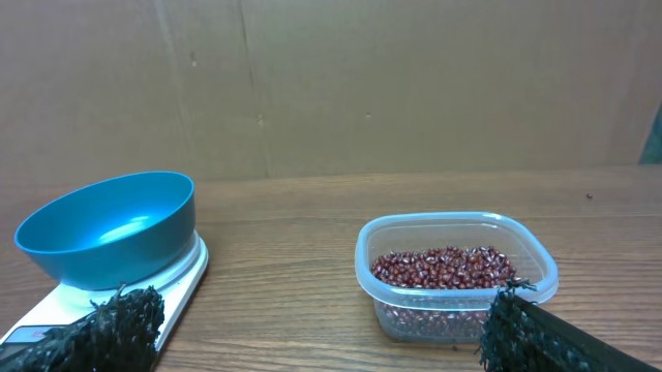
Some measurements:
How far does the camera sit from pixel (341, 180)?
A) 111 cm
B) 62 cm
B

How far does the camera sit from pixel (17, 72)?
A) 27 cm
B) 13 cm
C) 60 cm
C

How far does the camera sit from pixel (116, 234)?
A) 15 cm
B) 25 cm
C) 41 cm
C

How far does the camera sit from pixel (188, 240)?
A) 37 cm
B) 8 cm
C) 18 cm
A

How far does the camera sit from pixel (157, 182)?
A) 81 cm
B) 154 cm
C) 23 cm
D) 43 cm
D

How far does the camera sit from pixel (171, 146)?
A) 104 cm
B) 64 cm
B

Check: pixel (28, 338) nearer than 60 cm to camera?
A) No
B) Yes
B

Tell me how far it is between pixel (157, 182) and pixel (17, 72).
A) 43 cm
B) 28 cm
C) 99 cm
D) 65 cm
A

